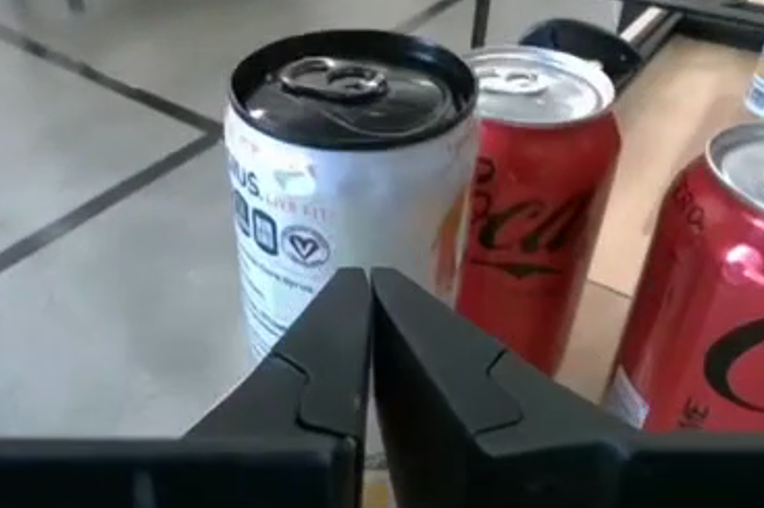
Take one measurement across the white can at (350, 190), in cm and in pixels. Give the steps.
Physical span ≈ 5.3 cm
Edge pixels: (233, 203), (471, 177)
Span in the image = √((471 − 233)² + (203 − 177)²) = 239 px
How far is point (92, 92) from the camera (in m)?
2.506
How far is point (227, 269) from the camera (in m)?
1.673
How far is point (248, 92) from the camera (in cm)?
14.7
